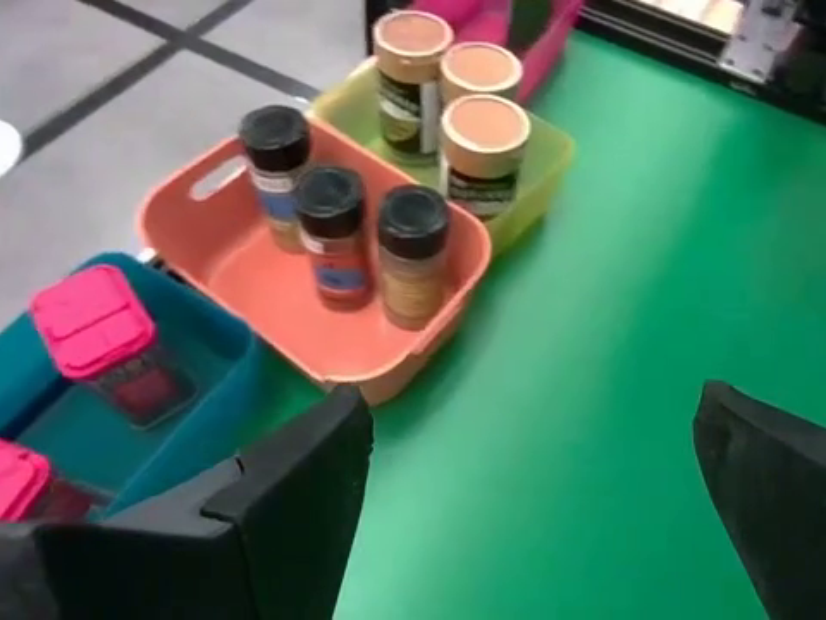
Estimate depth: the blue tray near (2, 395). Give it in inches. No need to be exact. roughly 13 in
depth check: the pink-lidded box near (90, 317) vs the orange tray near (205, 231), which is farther the orange tray
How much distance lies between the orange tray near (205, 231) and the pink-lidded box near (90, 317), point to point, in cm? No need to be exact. roughly 12 cm
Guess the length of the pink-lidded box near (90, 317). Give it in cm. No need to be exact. roughly 10 cm
